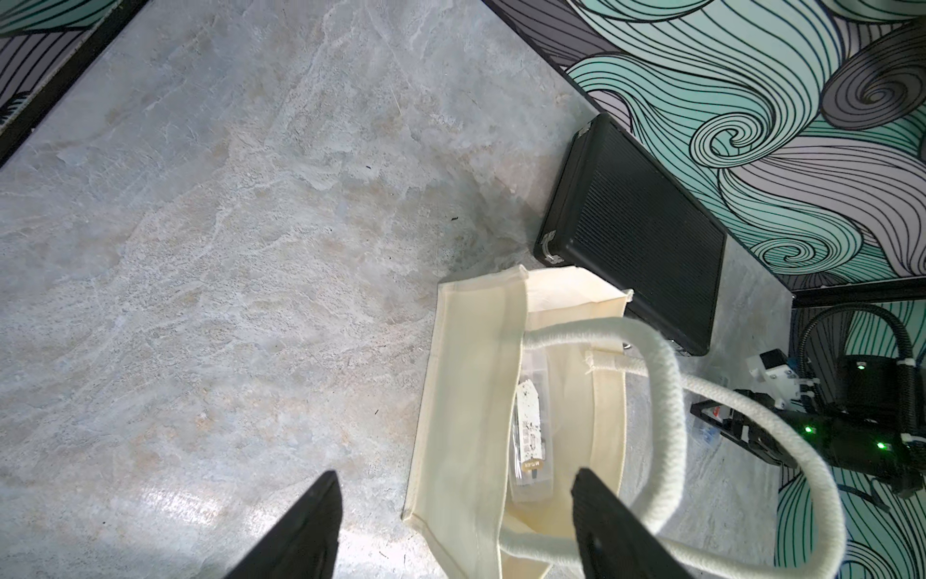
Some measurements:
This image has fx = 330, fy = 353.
**Question:** my fingertips and the black ribbed briefcase, less than 0.25 metres apart?
**Answer:** No.

**Question:** In this wrist-cam shot, is the canvas bag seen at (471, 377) on the left or the right side of the fingers?
**Answer:** Right.

**Question:** Along the gripper's forward direction, how far do the fingertips have left to the canvas bag?
**Answer:** Around 0.158 metres.

